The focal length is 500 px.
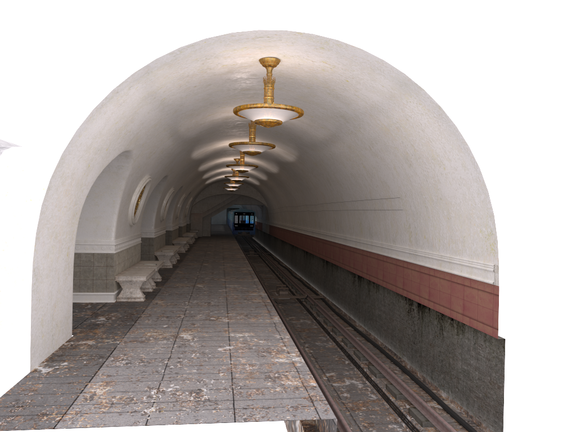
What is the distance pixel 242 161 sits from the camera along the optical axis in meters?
15.5

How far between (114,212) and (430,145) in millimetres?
6158

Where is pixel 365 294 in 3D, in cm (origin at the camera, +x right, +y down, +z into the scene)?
(193, 196, 1243)

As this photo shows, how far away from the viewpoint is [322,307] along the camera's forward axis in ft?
45.9

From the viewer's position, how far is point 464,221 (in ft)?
23.4

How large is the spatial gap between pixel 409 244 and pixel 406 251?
17cm

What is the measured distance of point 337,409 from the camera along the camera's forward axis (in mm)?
6722

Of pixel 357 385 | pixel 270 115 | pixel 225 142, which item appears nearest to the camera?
pixel 270 115

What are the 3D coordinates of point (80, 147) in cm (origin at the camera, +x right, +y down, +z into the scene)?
(-252, -84, 605)

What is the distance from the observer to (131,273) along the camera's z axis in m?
10.4

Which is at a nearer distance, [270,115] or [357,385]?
[270,115]

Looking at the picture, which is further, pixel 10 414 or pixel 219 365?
pixel 219 365

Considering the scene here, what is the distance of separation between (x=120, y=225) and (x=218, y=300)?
2.55 metres

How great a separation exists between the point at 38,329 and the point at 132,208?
5.40 metres

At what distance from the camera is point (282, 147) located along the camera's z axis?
14.8 meters

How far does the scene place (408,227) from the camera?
9310 millimetres

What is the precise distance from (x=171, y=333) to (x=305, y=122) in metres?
5.47

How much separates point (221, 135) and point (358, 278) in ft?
17.4

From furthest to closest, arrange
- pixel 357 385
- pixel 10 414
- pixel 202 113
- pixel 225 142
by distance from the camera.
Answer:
pixel 225 142 → pixel 202 113 → pixel 357 385 → pixel 10 414

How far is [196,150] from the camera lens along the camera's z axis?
14.5m

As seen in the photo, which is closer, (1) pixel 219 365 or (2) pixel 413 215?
(1) pixel 219 365

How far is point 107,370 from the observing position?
5.67 meters

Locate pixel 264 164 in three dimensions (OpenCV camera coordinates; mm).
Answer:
(-983, -2116, 20509)
